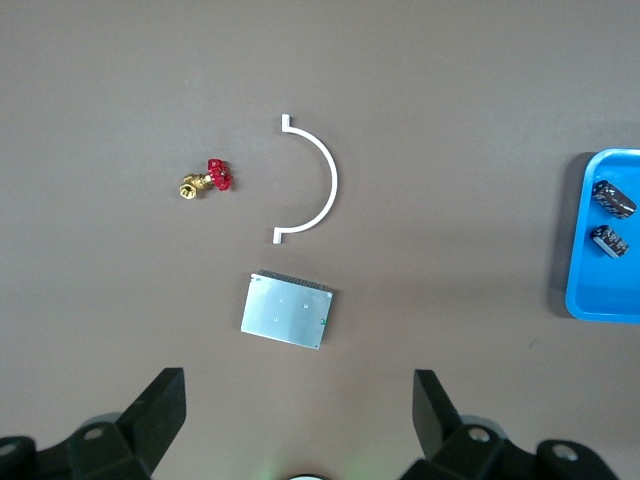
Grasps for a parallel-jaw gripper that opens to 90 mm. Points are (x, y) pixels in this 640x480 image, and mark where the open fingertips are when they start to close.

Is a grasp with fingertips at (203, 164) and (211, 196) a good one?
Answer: Yes

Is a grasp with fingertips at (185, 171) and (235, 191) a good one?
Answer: Yes

